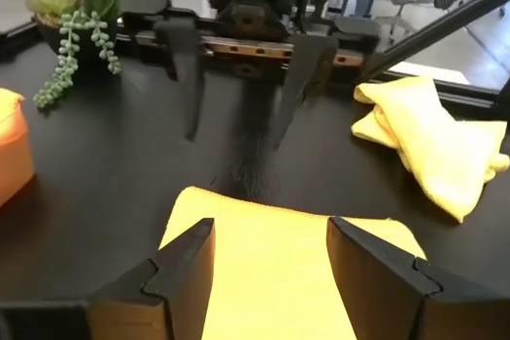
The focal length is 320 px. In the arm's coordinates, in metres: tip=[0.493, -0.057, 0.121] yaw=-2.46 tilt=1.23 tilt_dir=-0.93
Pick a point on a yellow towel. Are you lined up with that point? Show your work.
Yellow towel: pixel (448, 148)
Going straight down, the gripper lands: below the image
Gap right in the image ≈ 0.200 m
Gap up in the image ≈ 0.185 m
Image right, in the arm's axes = (cos(yaw), sin(yaw)) = (cos(-2.46), sin(-2.46)) = (-0.777, -0.630)
Image up, in the arm's axes = (-sin(yaw), cos(yaw)) = (0.630, -0.777)
Move = gap right × image right + gap up × image up = 0.200 × (-0.777, -0.630) + 0.185 × (0.630, -0.777) = (-0.039, -0.270) m
New position = tip + move = (0.493, -0.057) + (-0.039, -0.270) = (0.454, -0.327) m
Distance to move = √((-0.039)² + (-0.270)²) = 0.273 m
Lined up (within 0.02 m)? 0.273 ≥ 0.02, so no
